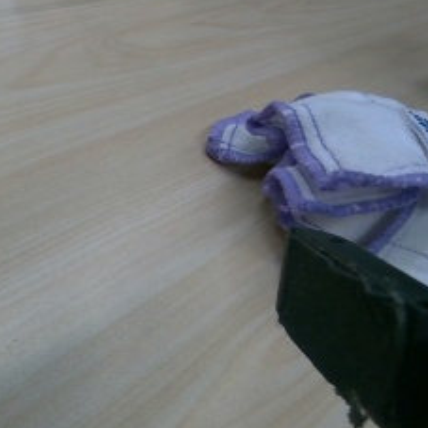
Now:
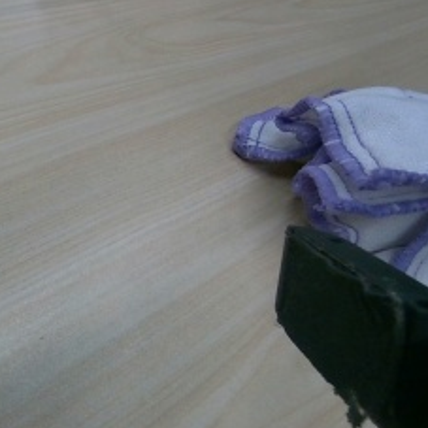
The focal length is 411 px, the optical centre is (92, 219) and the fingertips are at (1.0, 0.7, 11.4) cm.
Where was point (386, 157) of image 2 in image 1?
[347, 159]
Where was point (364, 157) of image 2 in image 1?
[326, 159]
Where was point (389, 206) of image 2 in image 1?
[349, 206]
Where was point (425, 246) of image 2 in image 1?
[386, 244]
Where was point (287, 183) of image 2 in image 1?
[258, 185]
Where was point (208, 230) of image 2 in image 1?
[181, 231]
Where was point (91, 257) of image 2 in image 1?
[65, 259]
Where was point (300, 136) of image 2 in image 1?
[270, 139]
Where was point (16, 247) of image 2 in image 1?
out of view
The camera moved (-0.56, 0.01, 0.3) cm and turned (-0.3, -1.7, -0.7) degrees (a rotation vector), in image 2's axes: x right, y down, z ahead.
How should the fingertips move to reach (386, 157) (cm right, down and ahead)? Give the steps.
Match in image 1: (347, 159)
Lens distortion: small
With the camera's turn undone = (347, 159) rotated by (0.3, 1.7, 0.7) degrees = (365, 159)
Disparity in x = 365 − 386 = -21 px
Pixels from centre = 365 − 92 = 273 px
Depth = (focal length × move right − pixels from centre × move ahead) / disparity = (411 × (-0.56) − 273 × 0.3) / (-21) = (-230.16 − 81.9) / (-21) = -312.06 / (-21) = 14.9 cm
Right of the camera = (x − centre x) × depth / focal length = (386 − 92) × 14.9 / 411 = 10.7 cm
Down from the camera = (y − centre y) × depth / focal length = (157 − 219) × 14.9 / 411 = -2.2 cm
Offset = (right, down, depth) − fingertips = (10.7, -2.2, 14.9) − (1.0, 0.7, 11.4) = (9.7, -2.9, 3.5) cm
If I closed now, would that point be between the fingertips? no
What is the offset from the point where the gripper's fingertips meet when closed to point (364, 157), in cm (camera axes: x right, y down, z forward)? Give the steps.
Match in image 1: (326, 159)
Lens distortion: small
With the camera's turn undone = (326, 159) rotated by (0.3, 1.7, 0.7) degrees = (343, 159)
Disparity in x = 343 − 364 = -21 px
Pixels from centre = 343 − 92 = 251 px
Depth = (focal length × move right − pixels from centre × move ahead) / disparity = (411 × (-0.56) − 251 × 0.3) / (-21) = (-230.16 − 75.3) / (-21) = -305.46 / (-21) = 14.5 cm
Right of the camera = (x − centre x) × depth / focal length = (364 − 92) × 14.5 / 411 = 9.6 cm
Down from the camera = (y − centre y) × depth / focal length = (157 − 219) × 14.5 / 411 = -2.2 cm
Offset = (right, down, depth) − fingertips = (9.6, -2.2, 14.5) − (1.0, 0.7, 11.4) = (8.6, -2.9, 3.1) cm
If I closed now, would that point be between the fingertips? no
